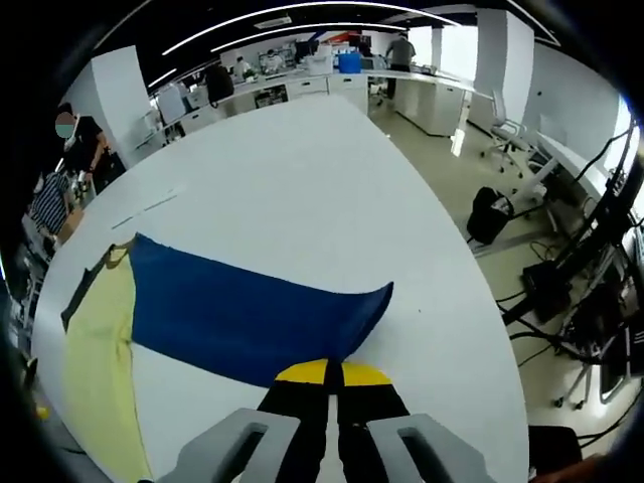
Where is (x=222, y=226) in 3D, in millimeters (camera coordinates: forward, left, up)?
(265, 148, 47)

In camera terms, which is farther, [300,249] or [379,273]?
[300,249]

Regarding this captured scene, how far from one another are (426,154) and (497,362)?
2293 millimetres

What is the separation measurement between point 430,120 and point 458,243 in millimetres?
2697

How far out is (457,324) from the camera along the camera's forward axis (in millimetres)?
159

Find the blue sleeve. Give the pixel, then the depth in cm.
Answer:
(242, 313), 16.8 cm

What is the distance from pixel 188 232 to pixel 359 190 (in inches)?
10.28

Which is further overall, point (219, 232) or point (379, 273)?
point (219, 232)

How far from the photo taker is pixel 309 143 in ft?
1.269

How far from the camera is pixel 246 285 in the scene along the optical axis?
19.2 cm

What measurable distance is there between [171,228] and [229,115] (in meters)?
2.447

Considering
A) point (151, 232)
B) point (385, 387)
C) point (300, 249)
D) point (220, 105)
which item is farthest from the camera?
point (220, 105)

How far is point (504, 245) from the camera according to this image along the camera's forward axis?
119.8 cm

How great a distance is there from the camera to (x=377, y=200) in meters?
0.262

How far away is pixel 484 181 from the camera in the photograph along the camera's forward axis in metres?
1.606

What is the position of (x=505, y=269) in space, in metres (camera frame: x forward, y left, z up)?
(1.097, -1.203, -0.056)

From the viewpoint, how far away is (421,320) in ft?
0.546

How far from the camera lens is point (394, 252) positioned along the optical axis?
0.699 feet
